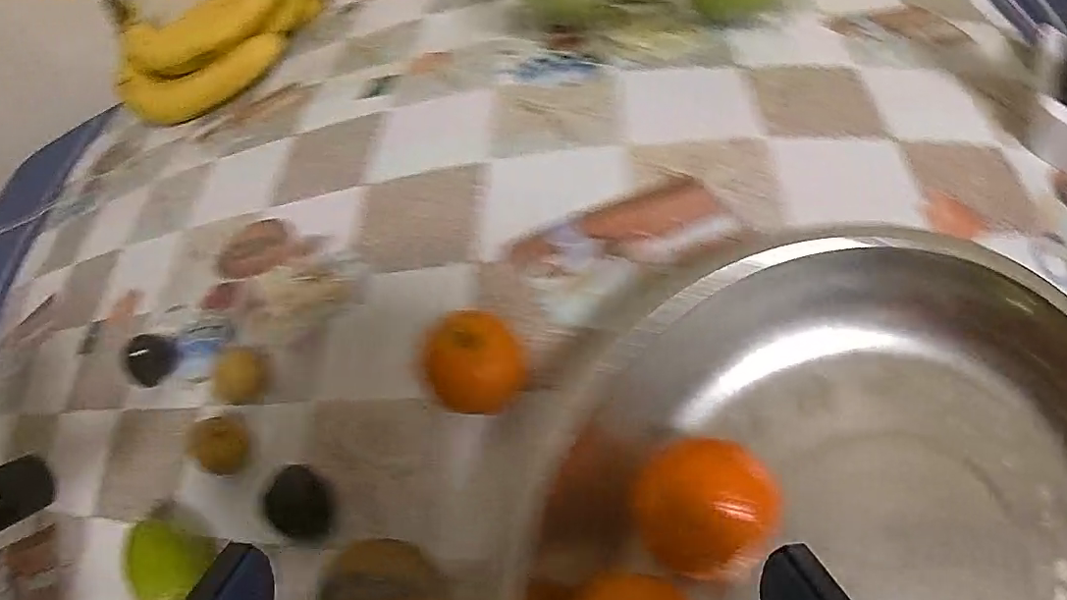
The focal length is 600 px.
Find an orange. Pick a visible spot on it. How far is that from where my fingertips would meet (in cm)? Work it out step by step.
Where the fingertips would meet: at (517, 545), depth ~ 12.9 cm
Orange: at (703, 500), depth ~ 15.2 cm
Forward = object depth - fingertip depth = 15.2 - 12.9 = 2.3 cm
Right of the fingertips ~ 4.9 cm
Down from the fingertips ~ -0.5 cm
Distance = sqrt(forward**2 + right**2 + down**2) = sqrt(2.3**2 + 4.9**2 + (-0.5)**2) = 5.4 cm
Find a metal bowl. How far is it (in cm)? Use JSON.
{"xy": [970, 456], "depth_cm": 16.0}
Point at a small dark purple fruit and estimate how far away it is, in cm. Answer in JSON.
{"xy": [299, 504], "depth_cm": 20.0}
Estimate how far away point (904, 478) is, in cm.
16.5
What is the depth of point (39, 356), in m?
0.33
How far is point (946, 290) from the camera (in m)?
0.17
